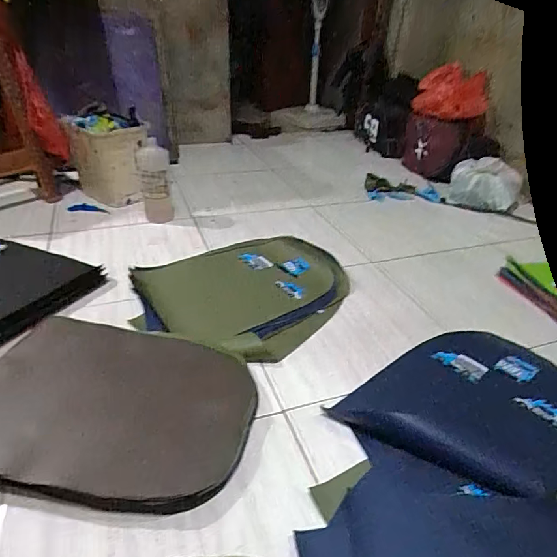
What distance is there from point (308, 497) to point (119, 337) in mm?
426

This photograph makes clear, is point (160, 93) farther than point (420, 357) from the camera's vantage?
Yes

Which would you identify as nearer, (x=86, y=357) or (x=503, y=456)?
(x=503, y=456)

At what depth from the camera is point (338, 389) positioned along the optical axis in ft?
2.38

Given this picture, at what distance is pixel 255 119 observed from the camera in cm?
237.4

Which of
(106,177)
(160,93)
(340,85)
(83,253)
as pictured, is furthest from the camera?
(340,85)

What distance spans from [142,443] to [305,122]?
7.237 ft

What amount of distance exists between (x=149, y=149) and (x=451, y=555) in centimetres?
110.6

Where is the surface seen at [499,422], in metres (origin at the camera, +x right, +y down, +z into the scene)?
(0.342, 0.223, 0.674)

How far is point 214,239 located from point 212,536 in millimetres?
870

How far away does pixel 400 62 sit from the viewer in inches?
77.17

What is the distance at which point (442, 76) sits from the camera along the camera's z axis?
1.64 metres

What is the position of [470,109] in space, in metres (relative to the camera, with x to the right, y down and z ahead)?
(0.696, -0.613, 1.577)

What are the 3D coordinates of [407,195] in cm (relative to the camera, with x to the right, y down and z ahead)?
(44.5, -28.7, 150.4)

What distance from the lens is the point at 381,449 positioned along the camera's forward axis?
0.63m

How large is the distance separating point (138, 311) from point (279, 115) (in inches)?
72.92

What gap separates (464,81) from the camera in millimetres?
1590

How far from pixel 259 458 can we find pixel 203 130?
63.95 inches

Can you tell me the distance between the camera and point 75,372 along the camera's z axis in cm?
69.8

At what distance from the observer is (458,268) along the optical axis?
1189 mm

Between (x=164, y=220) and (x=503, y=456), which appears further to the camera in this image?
(x=164, y=220)

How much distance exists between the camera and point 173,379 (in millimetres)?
687

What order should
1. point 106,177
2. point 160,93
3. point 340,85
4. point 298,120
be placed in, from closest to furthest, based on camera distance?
1. point 106,177
2. point 160,93
3. point 340,85
4. point 298,120
